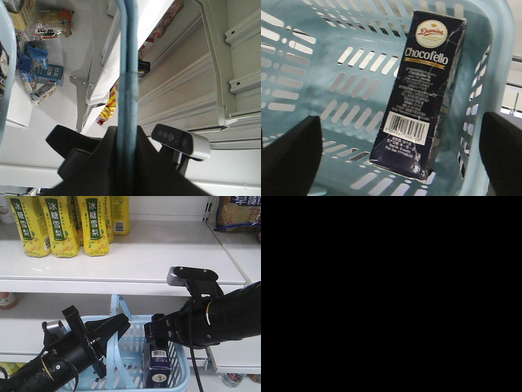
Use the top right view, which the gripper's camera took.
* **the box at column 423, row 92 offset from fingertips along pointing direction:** 57 millimetres.
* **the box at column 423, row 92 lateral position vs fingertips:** 17 millimetres right.
